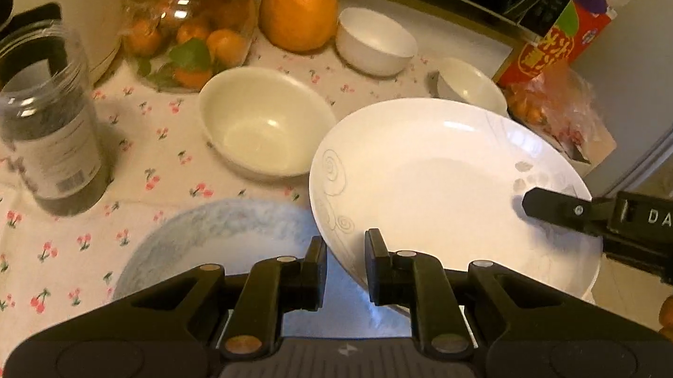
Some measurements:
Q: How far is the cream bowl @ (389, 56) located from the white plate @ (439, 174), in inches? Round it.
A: ~9 in
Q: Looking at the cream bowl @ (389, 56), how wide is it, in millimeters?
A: ~96 mm
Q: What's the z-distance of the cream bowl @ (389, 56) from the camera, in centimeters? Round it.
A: ~40 cm
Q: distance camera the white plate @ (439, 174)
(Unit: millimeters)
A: ~216 mm
